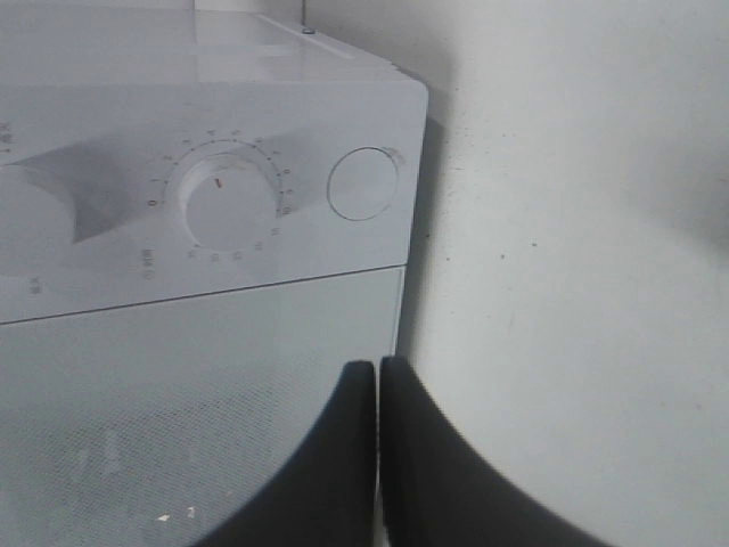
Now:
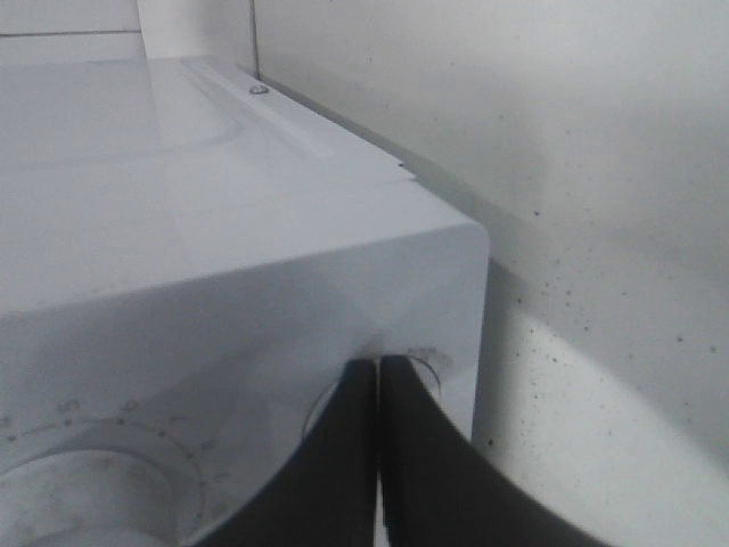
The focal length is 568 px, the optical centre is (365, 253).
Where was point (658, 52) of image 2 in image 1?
[501, 3]
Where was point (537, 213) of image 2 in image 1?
[457, 89]
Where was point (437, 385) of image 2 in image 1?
[396, 174]
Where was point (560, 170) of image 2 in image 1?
[466, 64]
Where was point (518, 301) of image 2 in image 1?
[445, 142]
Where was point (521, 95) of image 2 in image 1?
[452, 27]
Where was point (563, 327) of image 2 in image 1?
[463, 148]
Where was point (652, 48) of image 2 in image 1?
[499, 1]
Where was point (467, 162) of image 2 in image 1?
[427, 69]
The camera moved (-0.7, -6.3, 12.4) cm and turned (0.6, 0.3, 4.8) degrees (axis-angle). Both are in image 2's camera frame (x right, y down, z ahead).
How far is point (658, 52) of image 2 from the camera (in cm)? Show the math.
In image 1: (501, 3)
Lens distortion: small
With the camera's turn undone = (501, 3) rotated by (-0.6, -0.3, -4.8) degrees = (476, 0)
Disparity in x = 476 - 658 = -182 px
Pixels from centre = 476 - 365 = 111 px
Depth = (focal length × move right - pixels from centre × move ahead) / disparity = (568 × (-0.7) - 111 × 12.4) / (-182) = (-397.6 - 1376.4) / (-182) = -1774 / (-182) = 9.7 cm
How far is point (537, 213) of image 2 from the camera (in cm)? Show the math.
In image 1: (457, 89)
Lens distortion: small
With the camera's turn undone = (457, 89) rotated by (-0.6, -0.3, -4.8) degrees = (440, 89)
Disparity in y = 89 - 213 = -124 px
Pixels from centre = 89 - 253 = -164 px
Depth = (focal length × move down - pixels from centre × move ahead) / disparity = (568 × (-6.3) - (-164) × 12.4) / (-124) = (-3578.4 - (-2033.6)) / (-124) = -1544.8 / (-124) = 12.5 cm
